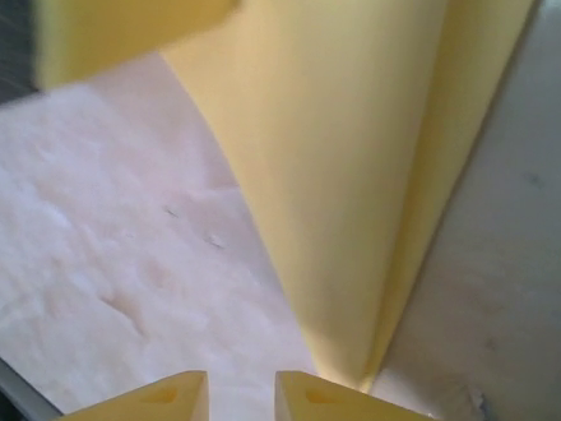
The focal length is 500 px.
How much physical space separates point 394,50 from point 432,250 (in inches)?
1.29

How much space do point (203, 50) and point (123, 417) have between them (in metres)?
0.072

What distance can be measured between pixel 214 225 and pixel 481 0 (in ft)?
0.239

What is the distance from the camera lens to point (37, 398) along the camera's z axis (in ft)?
0.826

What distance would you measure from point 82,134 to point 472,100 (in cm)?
11.2

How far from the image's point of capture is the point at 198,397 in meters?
0.078

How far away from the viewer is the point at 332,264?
0.100 metres

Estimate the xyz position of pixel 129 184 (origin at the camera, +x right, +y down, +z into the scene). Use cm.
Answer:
(-4.2, -0.7, 13.7)

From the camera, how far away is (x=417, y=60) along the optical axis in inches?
3.02

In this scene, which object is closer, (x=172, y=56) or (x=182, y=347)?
(x=172, y=56)

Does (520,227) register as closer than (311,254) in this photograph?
Yes

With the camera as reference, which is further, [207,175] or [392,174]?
[207,175]

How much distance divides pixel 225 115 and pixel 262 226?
25 mm

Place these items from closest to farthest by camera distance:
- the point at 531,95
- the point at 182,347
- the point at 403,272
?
1. the point at 531,95
2. the point at 403,272
3. the point at 182,347

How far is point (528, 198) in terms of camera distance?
0.073 meters

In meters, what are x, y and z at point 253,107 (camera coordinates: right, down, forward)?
(-0.006, -0.021, 0.100)

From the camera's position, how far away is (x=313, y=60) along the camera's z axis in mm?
88

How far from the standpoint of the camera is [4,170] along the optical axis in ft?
0.620

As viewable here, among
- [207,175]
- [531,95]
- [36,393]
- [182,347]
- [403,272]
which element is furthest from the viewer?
[36,393]

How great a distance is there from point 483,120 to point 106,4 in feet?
0.179

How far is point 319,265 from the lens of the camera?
10.2cm

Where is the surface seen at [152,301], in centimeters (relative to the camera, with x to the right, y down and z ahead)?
(-3.8, 2.7, 14.8)

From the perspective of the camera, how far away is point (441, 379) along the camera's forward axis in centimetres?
9.2
